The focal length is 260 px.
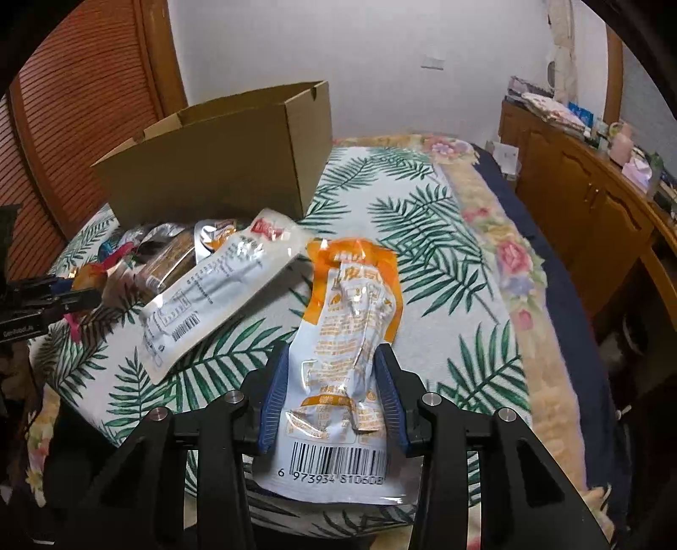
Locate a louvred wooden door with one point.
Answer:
(85,105)

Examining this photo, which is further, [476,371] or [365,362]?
[476,371]

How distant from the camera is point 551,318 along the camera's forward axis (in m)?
0.429

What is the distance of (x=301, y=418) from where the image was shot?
9.0 cm

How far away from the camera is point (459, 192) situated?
0.780 m

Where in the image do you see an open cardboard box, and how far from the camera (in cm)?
(220, 169), 22.5 cm

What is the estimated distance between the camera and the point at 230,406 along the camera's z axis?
7.1cm

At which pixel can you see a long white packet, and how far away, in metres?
[211, 296], 0.181 metres

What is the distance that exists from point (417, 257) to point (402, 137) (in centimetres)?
113.6

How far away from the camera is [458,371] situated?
147 millimetres

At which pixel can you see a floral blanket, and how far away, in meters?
(507, 253), 0.565 meters

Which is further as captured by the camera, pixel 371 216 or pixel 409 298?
pixel 371 216

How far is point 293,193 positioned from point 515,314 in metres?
0.508

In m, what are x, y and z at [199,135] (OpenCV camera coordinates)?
(-0.124, -0.137, 0.195)

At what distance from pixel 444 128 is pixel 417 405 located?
221.5cm

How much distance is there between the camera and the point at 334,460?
76 mm

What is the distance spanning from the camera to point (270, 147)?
8.08 inches

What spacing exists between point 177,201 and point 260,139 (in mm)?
139

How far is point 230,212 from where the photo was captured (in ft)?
0.881

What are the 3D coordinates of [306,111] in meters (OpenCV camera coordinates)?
(-0.026, -0.179, 0.235)

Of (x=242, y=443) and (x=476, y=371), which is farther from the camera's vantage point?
(x=476, y=371)
